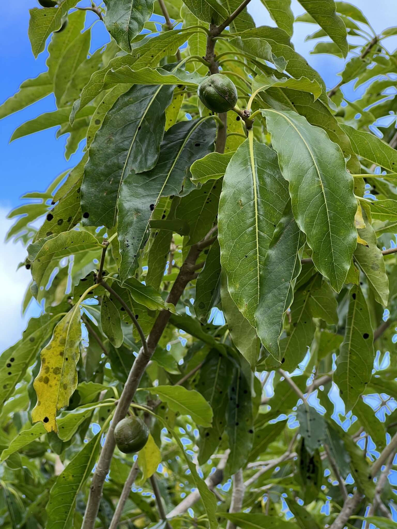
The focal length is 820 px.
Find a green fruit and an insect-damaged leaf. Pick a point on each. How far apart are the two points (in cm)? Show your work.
Green fruit: at (218, 93), depth ~ 72.1 cm
Insect-damaged leaf: at (250, 220), depth ~ 67.6 cm
Difference across the image ~ 11.7 cm
Depth difference = 72.1 - 67.6 = 4.5 cm
Straight-line distance = sqrt(difference across the image**2 + depth difference**2) = sqrt(11.7**2 + 4.5**2) = 12.5 cm
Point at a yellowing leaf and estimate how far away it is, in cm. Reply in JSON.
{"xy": [58, 370], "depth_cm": 78.6}
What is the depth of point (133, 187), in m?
0.755
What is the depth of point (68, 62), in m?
1.129
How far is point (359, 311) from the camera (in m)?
0.944
